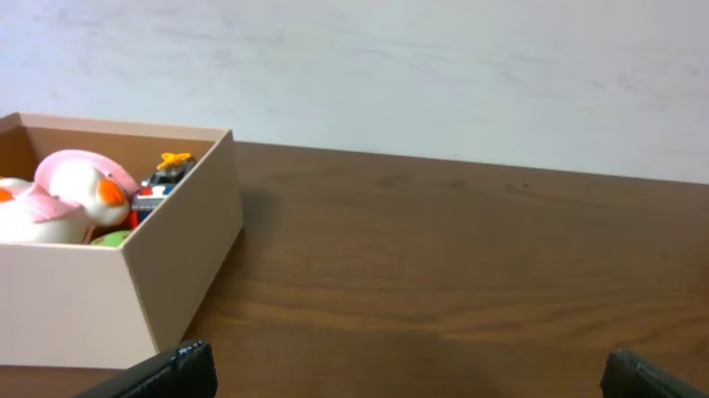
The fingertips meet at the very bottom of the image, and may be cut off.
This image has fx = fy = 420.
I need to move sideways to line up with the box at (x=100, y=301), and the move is 17.9 centimetres left.
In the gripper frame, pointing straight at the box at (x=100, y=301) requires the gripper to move down.
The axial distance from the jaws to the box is 12.8 centimetres.
